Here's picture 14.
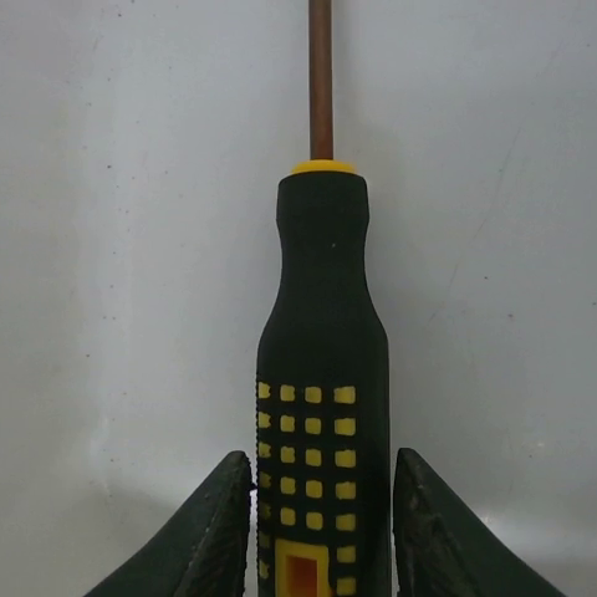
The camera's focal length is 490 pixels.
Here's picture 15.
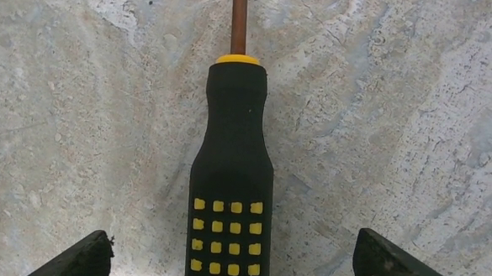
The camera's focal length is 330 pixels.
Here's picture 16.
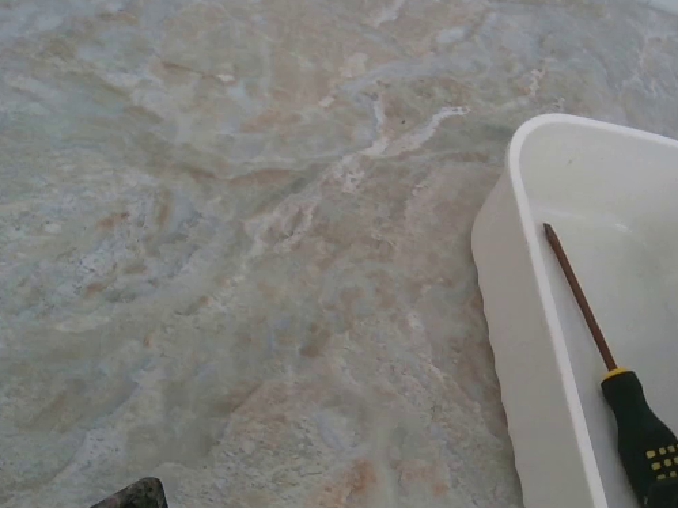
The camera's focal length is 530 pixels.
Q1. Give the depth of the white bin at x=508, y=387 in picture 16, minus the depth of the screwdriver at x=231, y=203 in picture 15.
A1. 154 mm.

